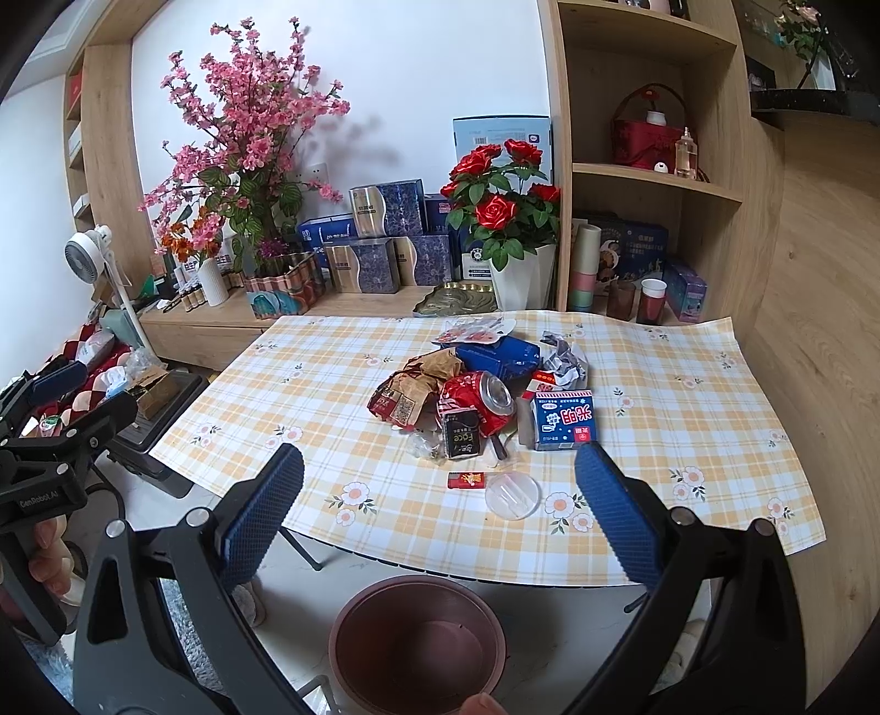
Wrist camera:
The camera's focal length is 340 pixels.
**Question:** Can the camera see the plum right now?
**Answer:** no

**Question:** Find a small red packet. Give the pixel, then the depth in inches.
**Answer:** (466, 480), 16.4 inches

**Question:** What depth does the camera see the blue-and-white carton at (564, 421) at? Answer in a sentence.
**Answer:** The blue-and-white carton at (564, 421) lies at roughly 17.1 inches from the camera.

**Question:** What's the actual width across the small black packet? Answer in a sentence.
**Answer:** The small black packet measures 2.0 inches across.

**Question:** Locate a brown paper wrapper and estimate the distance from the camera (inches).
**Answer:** (410, 388), 18.8 inches

